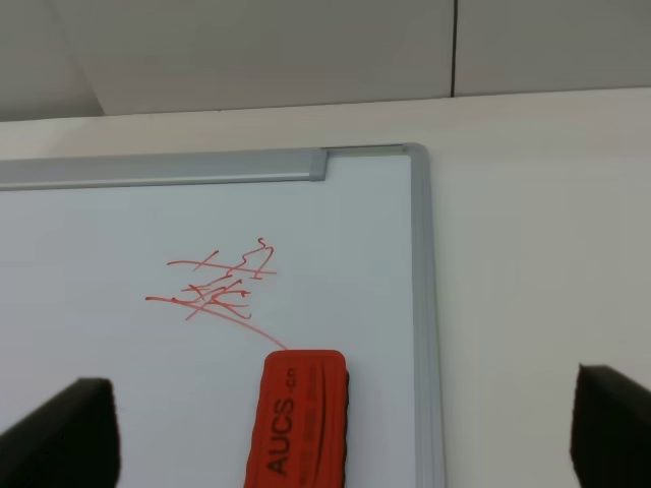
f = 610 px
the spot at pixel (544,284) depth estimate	46 cm.
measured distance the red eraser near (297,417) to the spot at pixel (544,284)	21 cm.
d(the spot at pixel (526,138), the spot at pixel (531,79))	10 cm.
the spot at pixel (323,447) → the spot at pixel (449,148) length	34 cm.
